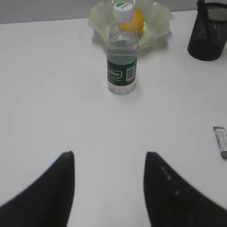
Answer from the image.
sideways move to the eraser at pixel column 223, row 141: 19.6cm to the right
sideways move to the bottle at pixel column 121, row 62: 2.7cm to the right
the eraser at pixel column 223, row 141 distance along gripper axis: 24.8cm
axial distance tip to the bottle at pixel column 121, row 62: 32.2cm
